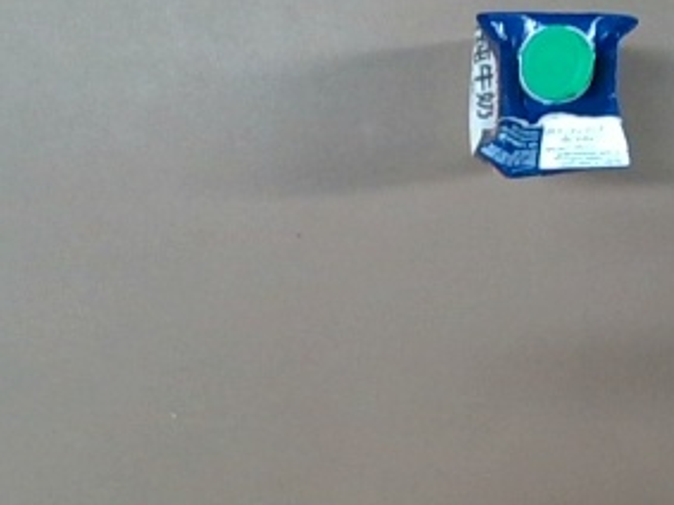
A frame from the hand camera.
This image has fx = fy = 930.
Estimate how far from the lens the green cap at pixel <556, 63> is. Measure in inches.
15.4in.
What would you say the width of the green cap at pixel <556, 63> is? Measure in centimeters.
3.1cm.
